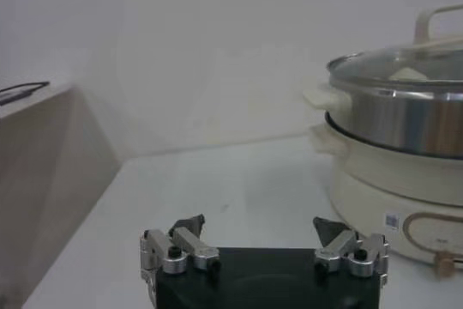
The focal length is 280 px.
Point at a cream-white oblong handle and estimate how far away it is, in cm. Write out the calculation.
Location: (327, 142)
Opposite edges: (319, 151), (335, 134)
Span in the image = √((335 - 319)² + (151 - 134)²) = 23 px
Actual span ≈ 3.2 cm
Depth = focal length · actual span / span in the image = 280 · 3.2 / 23 = 39.0 cm
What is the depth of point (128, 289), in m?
0.36
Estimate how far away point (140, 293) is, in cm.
35.3
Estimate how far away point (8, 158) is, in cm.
71.6
